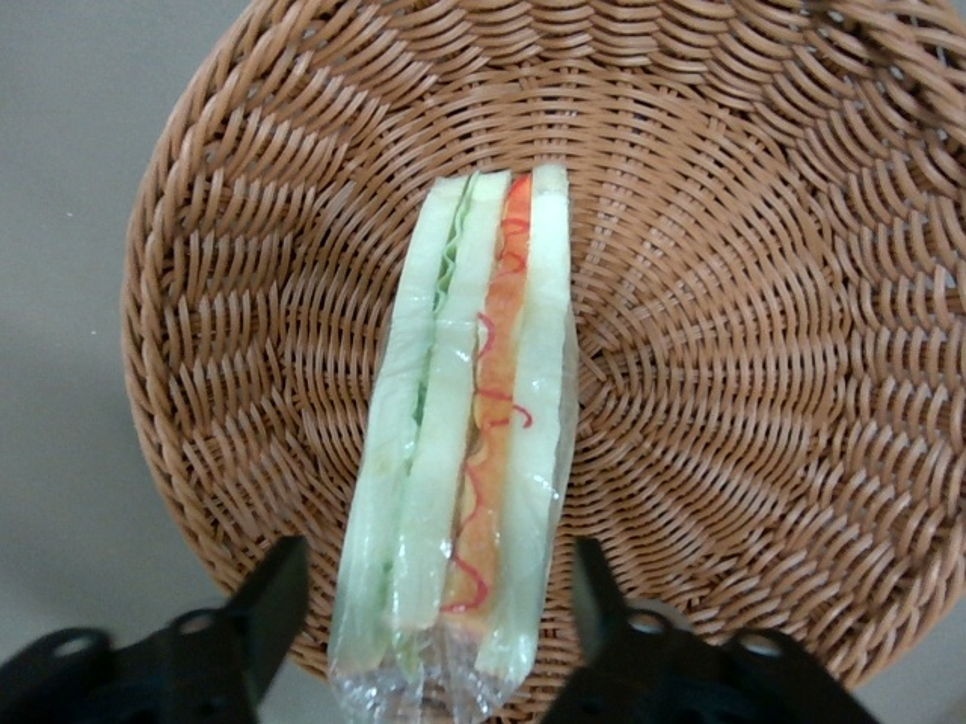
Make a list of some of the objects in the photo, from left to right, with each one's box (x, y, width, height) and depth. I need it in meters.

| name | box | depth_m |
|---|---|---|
| brown wicker basket | [124, 0, 842, 721] | 0.203 |
| wrapped sandwich | [329, 164, 248, 560] | 0.142 |

